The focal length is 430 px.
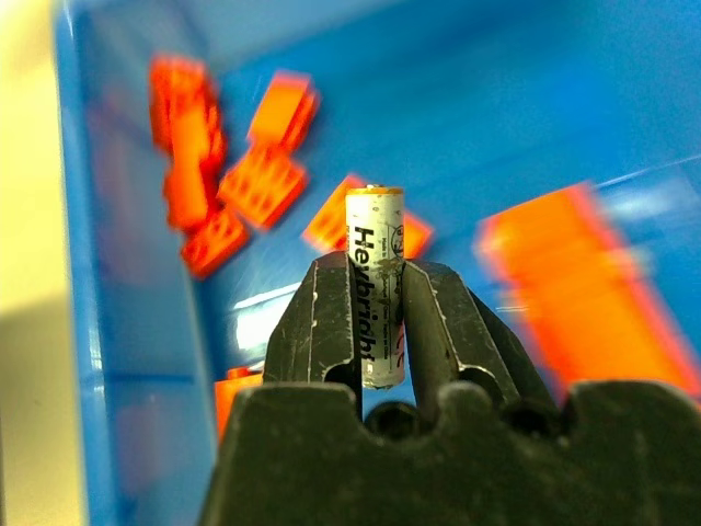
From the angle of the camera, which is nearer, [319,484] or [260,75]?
[319,484]

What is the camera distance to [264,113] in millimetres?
225

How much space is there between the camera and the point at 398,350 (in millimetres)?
103

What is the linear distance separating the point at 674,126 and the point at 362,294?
0.589ft

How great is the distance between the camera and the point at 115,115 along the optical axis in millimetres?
209

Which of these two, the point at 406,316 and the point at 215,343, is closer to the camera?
the point at 406,316

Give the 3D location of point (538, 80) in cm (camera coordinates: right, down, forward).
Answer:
(9.5, -9.0, 21.1)

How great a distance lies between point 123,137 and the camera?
8.22 inches

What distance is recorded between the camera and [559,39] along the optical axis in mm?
215

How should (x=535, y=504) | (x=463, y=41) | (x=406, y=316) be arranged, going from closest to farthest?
(x=535, y=504)
(x=406, y=316)
(x=463, y=41)

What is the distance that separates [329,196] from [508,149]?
3.47 inches

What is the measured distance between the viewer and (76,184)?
16.8 cm

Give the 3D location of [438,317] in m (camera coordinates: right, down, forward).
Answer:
(0.015, 0.009, 0.070)

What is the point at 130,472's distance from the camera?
0.130 m

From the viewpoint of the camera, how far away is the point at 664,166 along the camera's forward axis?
0.183 metres

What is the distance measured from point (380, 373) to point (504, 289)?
0.302 feet

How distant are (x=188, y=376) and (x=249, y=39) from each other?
0.590 ft

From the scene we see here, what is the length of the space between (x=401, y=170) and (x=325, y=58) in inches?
3.25

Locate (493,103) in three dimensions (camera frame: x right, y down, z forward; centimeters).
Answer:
(7.4, -7.9, 21.5)

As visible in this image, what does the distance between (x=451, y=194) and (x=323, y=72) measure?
0.100 m

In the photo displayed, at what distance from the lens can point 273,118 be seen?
0.223m

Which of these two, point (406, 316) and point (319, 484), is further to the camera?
point (406, 316)

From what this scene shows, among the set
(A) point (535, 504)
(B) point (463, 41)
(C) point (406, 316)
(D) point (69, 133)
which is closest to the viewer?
(A) point (535, 504)
